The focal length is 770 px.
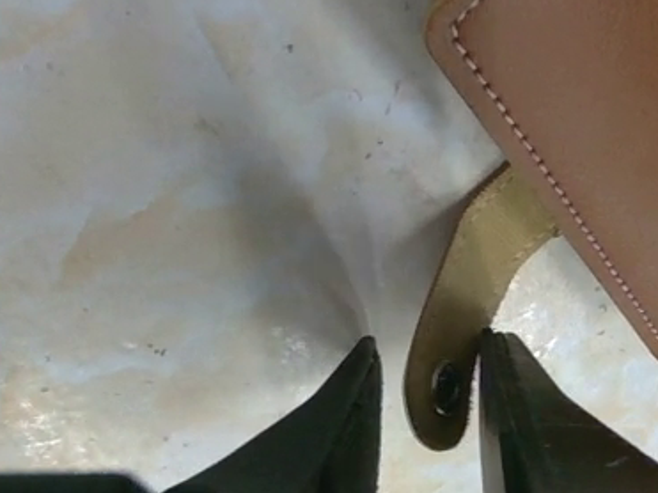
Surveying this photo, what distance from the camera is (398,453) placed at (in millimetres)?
176

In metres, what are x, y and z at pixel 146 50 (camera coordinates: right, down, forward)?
(-0.025, -0.027, 0.110)

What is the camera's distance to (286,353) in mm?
149

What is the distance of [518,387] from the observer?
112mm

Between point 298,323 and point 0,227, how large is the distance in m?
0.052

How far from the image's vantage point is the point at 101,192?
0.120 metres

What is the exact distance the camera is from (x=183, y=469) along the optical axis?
0.522 ft

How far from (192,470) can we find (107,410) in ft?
0.082

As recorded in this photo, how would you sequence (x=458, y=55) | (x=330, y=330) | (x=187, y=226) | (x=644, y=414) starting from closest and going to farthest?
(x=458, y=55) < (x=187, y=226) < (x=330, y=330) < (x=644, y=414)

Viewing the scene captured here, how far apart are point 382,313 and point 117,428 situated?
0.053 m

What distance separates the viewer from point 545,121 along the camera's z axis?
113 millimetres

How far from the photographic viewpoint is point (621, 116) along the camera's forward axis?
0.114 metres

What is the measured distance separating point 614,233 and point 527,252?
0.064 ft

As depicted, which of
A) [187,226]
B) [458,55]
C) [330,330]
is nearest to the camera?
[458,55]

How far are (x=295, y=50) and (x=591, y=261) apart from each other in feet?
0.204

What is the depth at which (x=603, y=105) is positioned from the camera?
0.112m

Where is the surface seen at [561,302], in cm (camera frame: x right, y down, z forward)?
(5.1, 1.2, 16.2)

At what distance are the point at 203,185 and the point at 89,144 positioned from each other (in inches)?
0.69

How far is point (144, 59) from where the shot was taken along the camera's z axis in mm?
111

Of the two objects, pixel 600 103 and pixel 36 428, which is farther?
pixel 36 428

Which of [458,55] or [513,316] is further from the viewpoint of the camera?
[513,316]

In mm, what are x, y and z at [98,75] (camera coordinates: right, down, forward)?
(-31, -23, 110)
